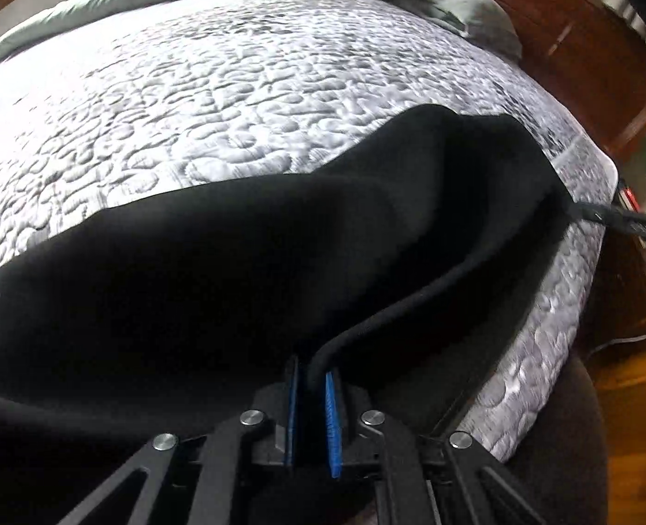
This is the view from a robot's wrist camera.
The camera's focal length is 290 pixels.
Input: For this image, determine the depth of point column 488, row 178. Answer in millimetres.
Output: About 183 mm.
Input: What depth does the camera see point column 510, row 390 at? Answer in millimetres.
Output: About 137 mm.
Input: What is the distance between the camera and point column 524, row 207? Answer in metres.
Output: About 0.181 m.
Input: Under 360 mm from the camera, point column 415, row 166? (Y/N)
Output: Y.
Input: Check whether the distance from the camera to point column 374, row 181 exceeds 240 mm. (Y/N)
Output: N.
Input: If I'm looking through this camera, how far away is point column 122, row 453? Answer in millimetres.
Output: About 81 mm.
